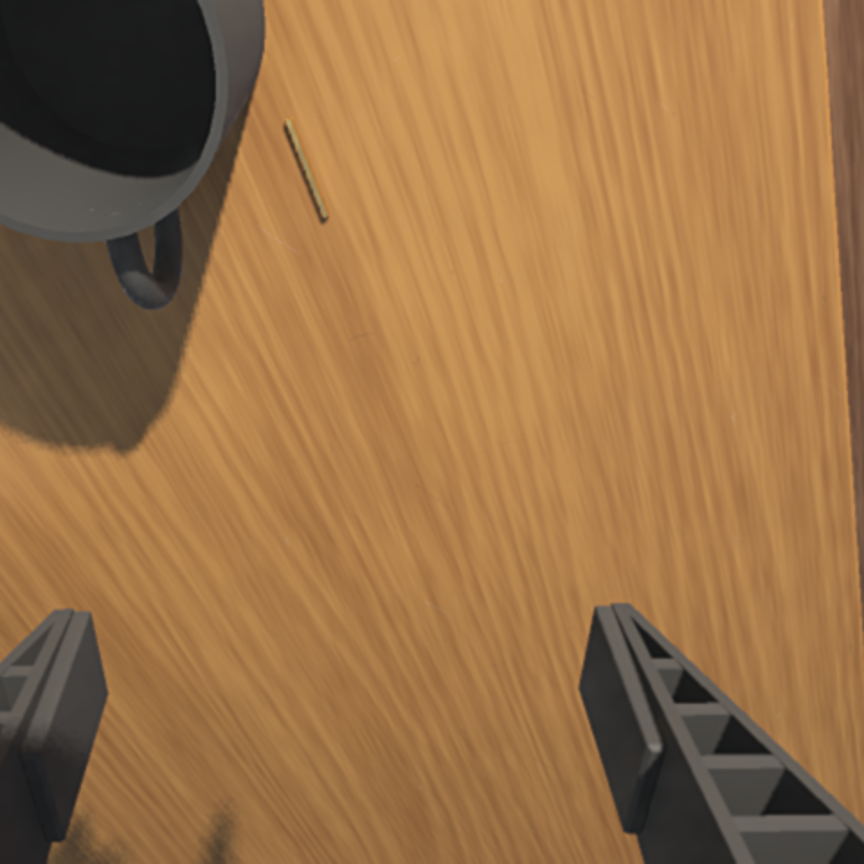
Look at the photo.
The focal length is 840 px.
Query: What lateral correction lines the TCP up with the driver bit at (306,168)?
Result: 12 mm left.
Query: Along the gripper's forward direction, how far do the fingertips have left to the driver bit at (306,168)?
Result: 235 mm.
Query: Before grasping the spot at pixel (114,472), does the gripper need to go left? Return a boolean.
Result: True
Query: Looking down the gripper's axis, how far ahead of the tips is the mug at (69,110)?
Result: 236 mm.
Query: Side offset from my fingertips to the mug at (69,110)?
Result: 97 mm left.
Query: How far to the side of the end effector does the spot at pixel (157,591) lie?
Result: 97 mm left.
